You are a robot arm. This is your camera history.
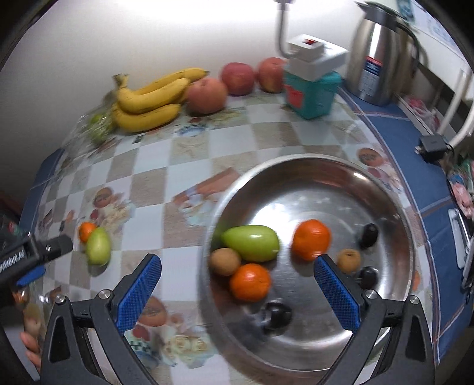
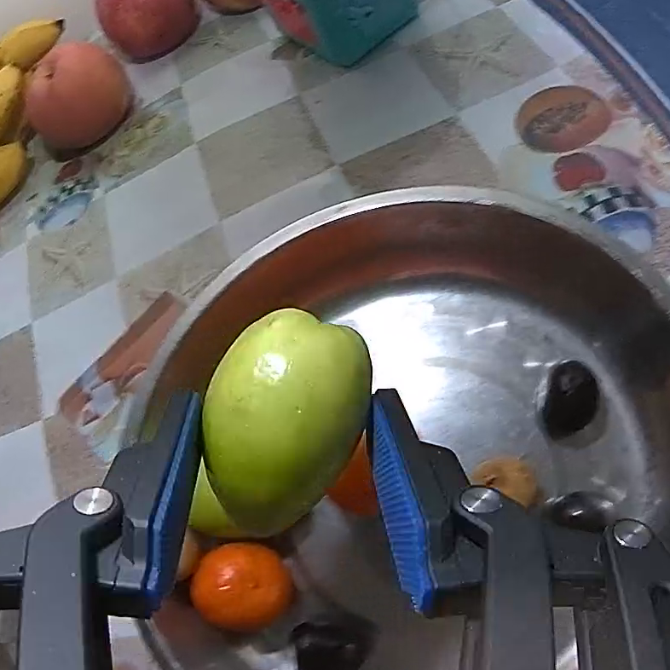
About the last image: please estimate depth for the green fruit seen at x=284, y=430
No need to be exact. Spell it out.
four inches
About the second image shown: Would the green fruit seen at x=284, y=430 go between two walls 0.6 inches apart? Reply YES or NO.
NO
